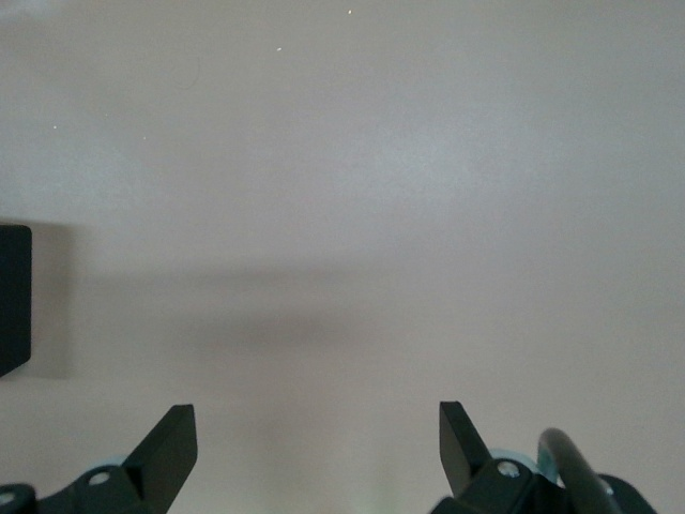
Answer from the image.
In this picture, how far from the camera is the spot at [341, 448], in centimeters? 67.5
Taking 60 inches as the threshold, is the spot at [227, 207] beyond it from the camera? No
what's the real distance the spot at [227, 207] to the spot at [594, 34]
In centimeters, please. 58.3
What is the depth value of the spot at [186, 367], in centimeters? 66.8
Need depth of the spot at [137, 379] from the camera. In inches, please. 26.5
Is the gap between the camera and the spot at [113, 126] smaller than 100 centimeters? Yes
